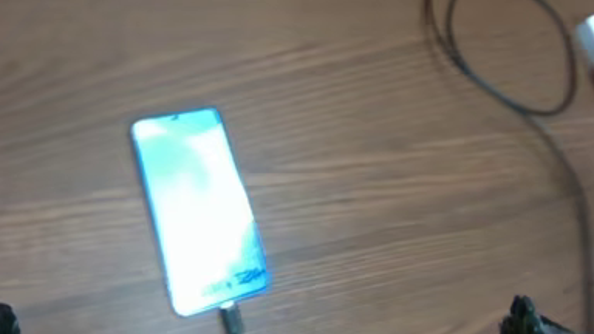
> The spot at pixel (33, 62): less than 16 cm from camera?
no
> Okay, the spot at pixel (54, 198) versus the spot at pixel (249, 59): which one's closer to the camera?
the spot at pixel (54, 198)
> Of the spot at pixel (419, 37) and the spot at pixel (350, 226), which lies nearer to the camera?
the spot at pixel (350, 226)
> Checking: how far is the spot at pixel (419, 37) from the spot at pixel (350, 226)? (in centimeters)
around 23 cm
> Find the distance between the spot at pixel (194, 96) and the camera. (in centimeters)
around 43 cm
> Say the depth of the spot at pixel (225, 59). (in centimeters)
around 46 cm
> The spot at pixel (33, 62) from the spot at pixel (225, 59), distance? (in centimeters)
around 16 cm
